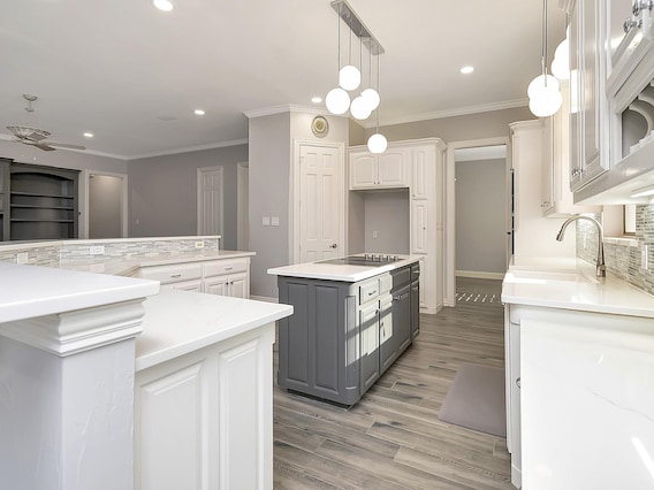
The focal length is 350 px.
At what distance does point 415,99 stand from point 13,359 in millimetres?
4933

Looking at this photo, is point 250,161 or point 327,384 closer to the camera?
point 327,384

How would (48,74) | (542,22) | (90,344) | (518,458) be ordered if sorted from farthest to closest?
(48,74) → (542,22) → (518,458) → (90,344)

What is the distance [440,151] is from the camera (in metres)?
5.09

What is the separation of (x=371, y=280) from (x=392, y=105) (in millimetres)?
3338

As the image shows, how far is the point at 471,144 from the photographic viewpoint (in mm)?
5026

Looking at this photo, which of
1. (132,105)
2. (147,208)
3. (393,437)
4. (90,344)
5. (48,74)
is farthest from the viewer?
(147,208)

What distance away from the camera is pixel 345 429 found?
6.93 ft

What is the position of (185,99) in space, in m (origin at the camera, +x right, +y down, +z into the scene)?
(-1.89, -1.95, 4.78)

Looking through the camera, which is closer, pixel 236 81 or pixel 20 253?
pixel 20 253

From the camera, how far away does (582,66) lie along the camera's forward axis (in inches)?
56.1

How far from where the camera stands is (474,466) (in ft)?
5.79

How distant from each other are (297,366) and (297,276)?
64cm

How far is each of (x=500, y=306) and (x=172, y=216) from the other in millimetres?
6618

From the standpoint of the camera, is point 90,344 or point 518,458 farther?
point 518,458

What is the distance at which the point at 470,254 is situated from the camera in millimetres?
8344

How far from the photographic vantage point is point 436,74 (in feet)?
13.1

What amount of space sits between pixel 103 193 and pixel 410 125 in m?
7.90

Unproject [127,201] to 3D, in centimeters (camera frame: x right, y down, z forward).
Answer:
(-466, -101, 837)

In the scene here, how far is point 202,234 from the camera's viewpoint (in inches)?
290

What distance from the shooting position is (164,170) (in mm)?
7816

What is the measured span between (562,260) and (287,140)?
3.64 m

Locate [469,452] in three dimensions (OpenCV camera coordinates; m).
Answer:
(0.76, 1.11, 1.88)
